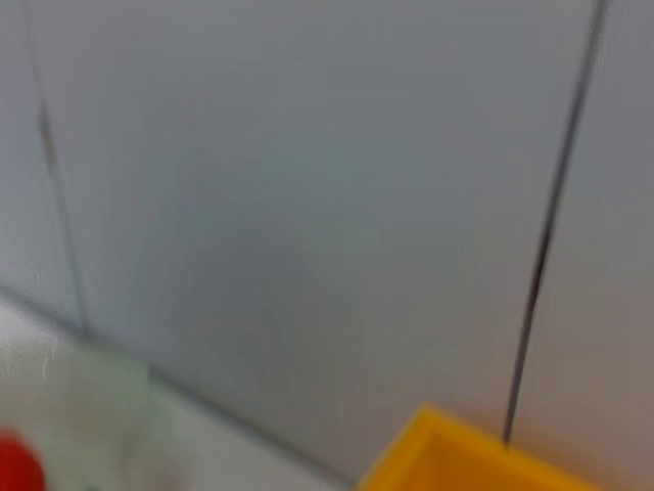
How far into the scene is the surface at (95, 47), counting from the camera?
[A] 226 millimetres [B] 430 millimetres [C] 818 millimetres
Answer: [B] 430 millimetres
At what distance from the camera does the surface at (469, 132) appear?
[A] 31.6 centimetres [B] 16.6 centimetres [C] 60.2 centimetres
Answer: [A] 31.6 centimetres
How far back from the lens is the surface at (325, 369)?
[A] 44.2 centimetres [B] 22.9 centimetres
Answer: [A] 44.2 centimetres
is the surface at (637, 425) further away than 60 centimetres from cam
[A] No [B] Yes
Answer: [A] No
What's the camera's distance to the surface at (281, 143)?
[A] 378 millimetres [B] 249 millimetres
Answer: [A] 378 millimetres
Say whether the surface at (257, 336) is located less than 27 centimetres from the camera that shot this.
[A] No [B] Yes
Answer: [A] No
